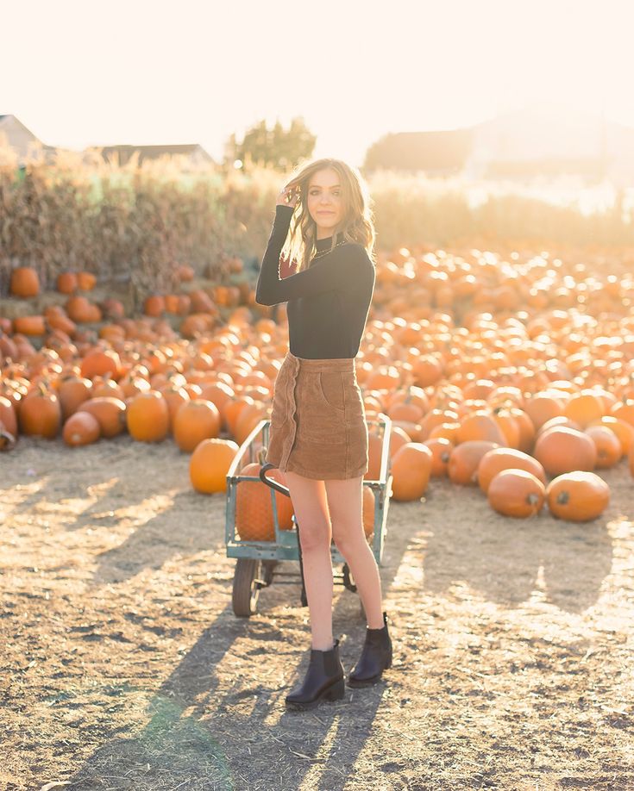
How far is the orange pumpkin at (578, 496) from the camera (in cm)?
503.9
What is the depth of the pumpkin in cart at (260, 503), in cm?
385.0
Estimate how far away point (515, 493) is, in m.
5.10
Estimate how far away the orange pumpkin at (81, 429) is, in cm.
674.6
